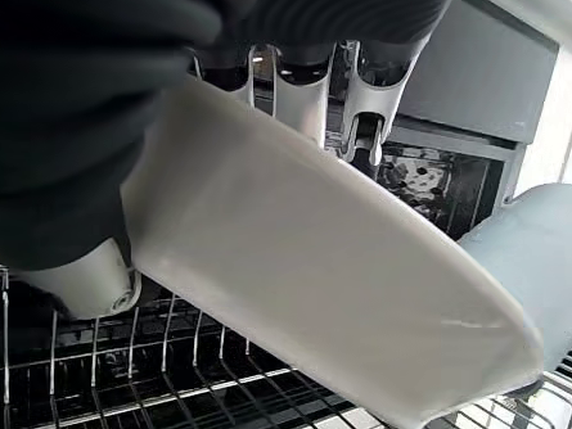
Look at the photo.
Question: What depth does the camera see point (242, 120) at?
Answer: 8.6cm from the camera.

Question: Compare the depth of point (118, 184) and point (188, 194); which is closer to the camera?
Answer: I'd say point (118, 184).

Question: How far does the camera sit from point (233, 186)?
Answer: Estimated at 9.0cm.

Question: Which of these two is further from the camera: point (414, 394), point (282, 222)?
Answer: Point (414, 394) is further.

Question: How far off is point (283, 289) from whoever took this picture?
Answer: Around 10.1cm.

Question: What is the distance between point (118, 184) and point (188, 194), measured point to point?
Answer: About 2.2cm apart.

